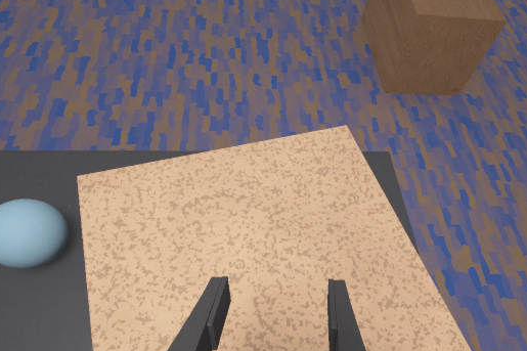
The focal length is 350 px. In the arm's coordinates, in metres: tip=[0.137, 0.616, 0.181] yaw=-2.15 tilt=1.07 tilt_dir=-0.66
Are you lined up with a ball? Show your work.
Ball: at (24, 233)
Where the gripper would land if lowered vertically: (264, 343)
Gap right in the image ~ -0.185 m
Gap up in the image ~ 0.076 m
Image right, in the arm's axes = (cos(yaw), sin(yaw)) = (cos(-2.15), sin(-2.15)) = (-0.547, -0.837)
Image up, in the arm's axes = (-sin(yaw), cos(yaw)) = (0.837, -0.547)
Move = gap right * image right + gap up * image up = -0.185 * (-0.547, -0.837) + 0.076 * (0.837, -0.547) = (0.165, 0.113) m
New position = tip + move = (0.137, 0.616) + (0.165, 0.113) = (0.302, 0.729) m
Length of the move = sqrt(0.165**2 + 0.113**2) = 0.200 m
Lined up (within 0.02 m)? 0.200 >= 0.02, so no
